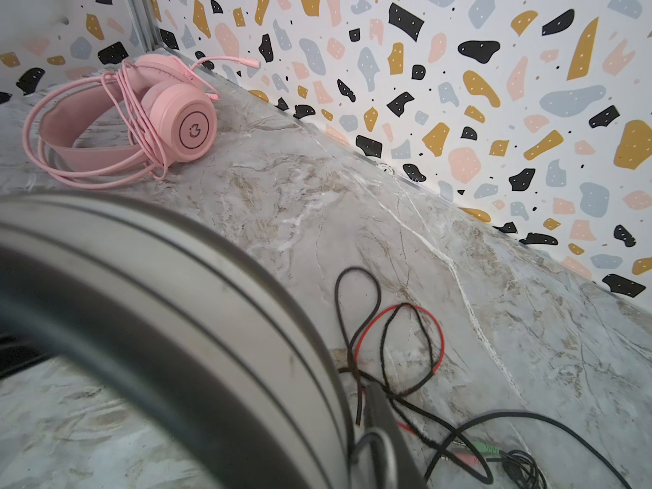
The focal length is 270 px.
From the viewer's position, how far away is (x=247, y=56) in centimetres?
54.3

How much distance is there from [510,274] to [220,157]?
1.623 ft

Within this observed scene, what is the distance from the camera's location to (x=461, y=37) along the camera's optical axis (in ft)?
1.181

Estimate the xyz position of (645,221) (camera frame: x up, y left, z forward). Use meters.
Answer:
(0.032, -0.469, 0.377)

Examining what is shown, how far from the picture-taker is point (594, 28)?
29.4 cm

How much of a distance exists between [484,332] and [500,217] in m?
0.229

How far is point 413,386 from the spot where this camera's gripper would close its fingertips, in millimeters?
254

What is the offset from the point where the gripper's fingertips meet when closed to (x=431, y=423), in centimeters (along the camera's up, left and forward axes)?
(-13.0, -11.0, 19.6)

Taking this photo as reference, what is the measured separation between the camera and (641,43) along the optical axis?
11.13 inches

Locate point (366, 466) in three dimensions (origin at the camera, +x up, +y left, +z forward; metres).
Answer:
(-0.046, -0.009, 0.061)

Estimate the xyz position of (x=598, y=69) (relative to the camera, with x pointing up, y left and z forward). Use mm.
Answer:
(198, -329, 312)

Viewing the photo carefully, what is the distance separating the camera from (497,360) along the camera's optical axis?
340 millimetres

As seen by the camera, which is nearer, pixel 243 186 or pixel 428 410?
pixel 428 410

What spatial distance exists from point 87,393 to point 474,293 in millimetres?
454

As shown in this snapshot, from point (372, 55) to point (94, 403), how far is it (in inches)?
20.84

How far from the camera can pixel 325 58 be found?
470mm

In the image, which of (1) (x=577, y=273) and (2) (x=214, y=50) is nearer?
(1) (x=577, y=273)

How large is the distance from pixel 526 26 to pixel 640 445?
1.619 ft

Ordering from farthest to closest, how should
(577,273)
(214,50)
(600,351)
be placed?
1. (214,50)
2. (577,273)
3. (600,351)

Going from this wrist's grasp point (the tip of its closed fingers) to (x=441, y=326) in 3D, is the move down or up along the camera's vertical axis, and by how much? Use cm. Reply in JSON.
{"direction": "down", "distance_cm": 5.1}

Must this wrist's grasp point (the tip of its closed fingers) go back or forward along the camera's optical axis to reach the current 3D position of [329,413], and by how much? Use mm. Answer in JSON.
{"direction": "back", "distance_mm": 30}

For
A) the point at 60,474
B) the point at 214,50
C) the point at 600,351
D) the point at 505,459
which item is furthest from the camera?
the point at 214,50

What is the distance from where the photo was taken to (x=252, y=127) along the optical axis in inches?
19.90

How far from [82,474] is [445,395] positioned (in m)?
0.339

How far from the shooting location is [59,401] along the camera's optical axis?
0.843ft

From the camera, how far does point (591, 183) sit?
384 mm
